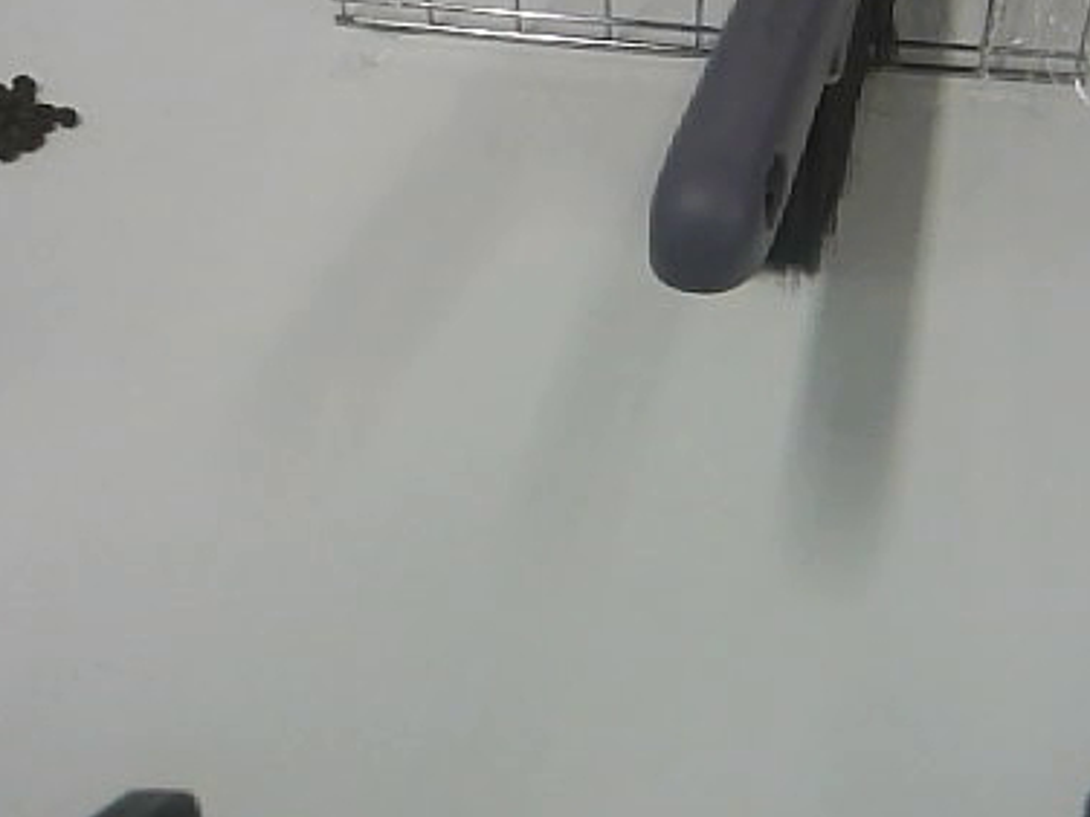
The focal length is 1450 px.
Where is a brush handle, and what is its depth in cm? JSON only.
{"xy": [734, 157], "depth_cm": 32.4}
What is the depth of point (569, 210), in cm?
51.1
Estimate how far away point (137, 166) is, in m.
0.529
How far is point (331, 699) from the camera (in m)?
0.389
